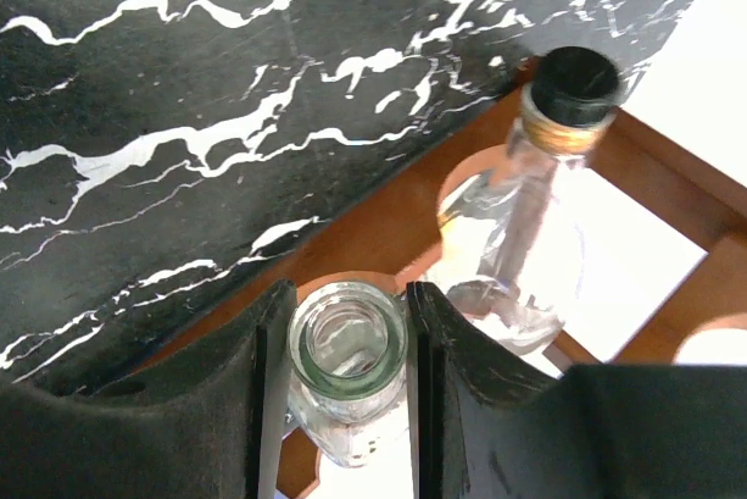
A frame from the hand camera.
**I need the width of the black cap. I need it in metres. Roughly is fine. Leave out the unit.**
0.03

